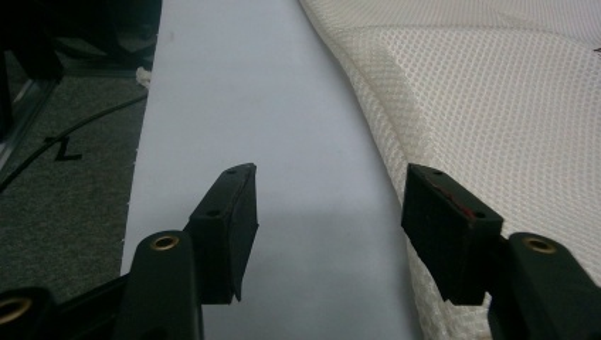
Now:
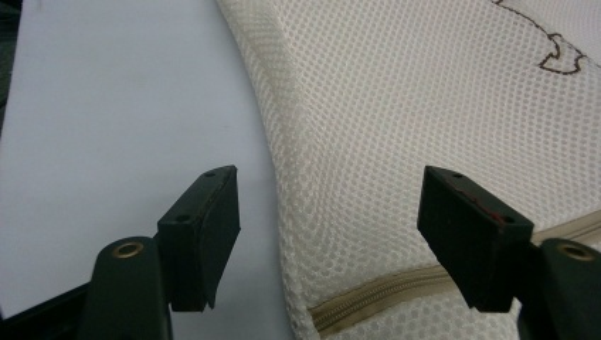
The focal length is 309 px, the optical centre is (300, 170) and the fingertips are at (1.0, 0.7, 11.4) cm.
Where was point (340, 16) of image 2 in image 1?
[449, 59]
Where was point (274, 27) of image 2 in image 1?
[393, 63]
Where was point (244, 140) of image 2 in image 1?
[358, 166]
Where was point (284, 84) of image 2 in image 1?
[406, 114]
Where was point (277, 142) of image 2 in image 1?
[400, 169]
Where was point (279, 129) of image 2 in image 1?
[402, 157]
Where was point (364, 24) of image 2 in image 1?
[472, 68]
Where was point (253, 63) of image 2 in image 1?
[366, 95]
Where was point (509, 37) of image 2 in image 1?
out of view
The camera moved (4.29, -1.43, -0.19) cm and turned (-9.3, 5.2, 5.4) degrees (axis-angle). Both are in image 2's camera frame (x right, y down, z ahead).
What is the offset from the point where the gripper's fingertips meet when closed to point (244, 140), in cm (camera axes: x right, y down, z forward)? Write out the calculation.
Match in image 1: (358, 166)
Lens distortion: small
Without the rotation = (358, 166) rotated by (9.3, -5.2, -5.4) degrees = (327, 112)
Disparity in x = 327 - 244 = 83 px
Pixels from centre = 327 - 300 = 27 px
Depth = (focal length · move right - pixels from centre · move ahead) / disparity = (309 · 4.29 - 27 · (-0.19)) / 83 = (1325.61 - (-5.13)) / 83 = 1330.74 / 83 = 16.0 cm
Right of the camera = (x - centre x) · depth / focal length = (244 - 300) · 16.0 / 309 = -2.9 cm
Down from the camera = (y - centre y) · depth / focal length = (140 - 170) · 16.0 / 309 = -1.6 cm
Offset = (right, down, depth) - fingertips = (-2.9, -1.6, 16.0) - (1.0, 0.7, 11.4) = (-3.9, -2.3, 4.6) cm
Between the fingers? no
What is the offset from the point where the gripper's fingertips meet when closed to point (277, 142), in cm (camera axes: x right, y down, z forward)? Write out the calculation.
Match in image 1: (400, 169)
Lens distortion: small
Without the rotation = (400, 169) rotated by (9.3, -5.2, -5.4) degrees = (368, 111)
Disparity in x = 368 - 277 = 91 px
Pixels from centre = 368 - 300 = 68 px
Depth = (focal length · move right - pixels from centre · move ahead) / disparity = (309 · 4.29 - 68 · (-0.19)) / 91 = (1325.61 - (-12.92)) / 91 = 1338.53 / 91 = 14.7 cm
Right of the camera = (x - centre x) · depth / focal length = (277 - 300) · 14.7 / 309 = -1.1 cm
Down from the camera = (y - centre y) · depth / focal length = (142 - 170) · 14.7 / 309 = -1.3 cm
Offset = (right, down, depth) - fingertips = (-1.1, -1.3, 14.7) - (1.0, 0.7, 11.4) = (-2.1, -2.0, 3.3) cm
Between the fingers? no
